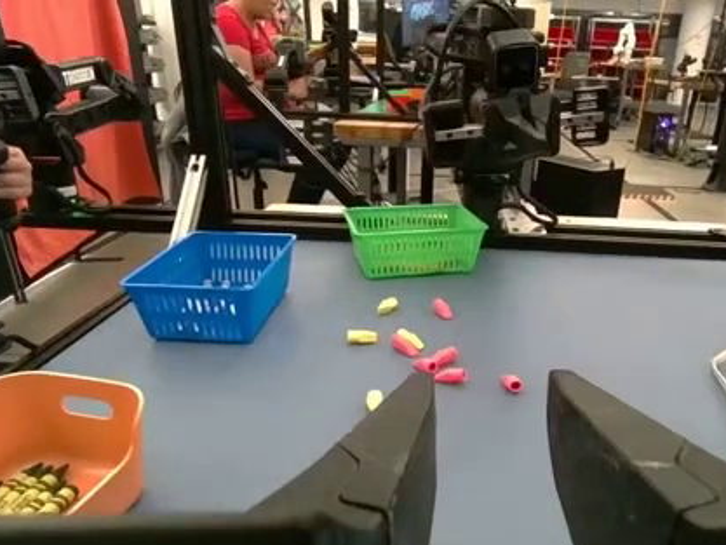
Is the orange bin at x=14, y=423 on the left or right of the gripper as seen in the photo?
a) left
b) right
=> a)
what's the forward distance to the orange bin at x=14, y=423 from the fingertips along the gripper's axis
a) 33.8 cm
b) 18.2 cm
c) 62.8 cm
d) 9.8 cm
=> b)
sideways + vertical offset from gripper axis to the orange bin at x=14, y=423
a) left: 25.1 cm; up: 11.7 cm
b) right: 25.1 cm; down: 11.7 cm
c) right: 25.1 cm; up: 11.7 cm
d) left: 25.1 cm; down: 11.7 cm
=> d)
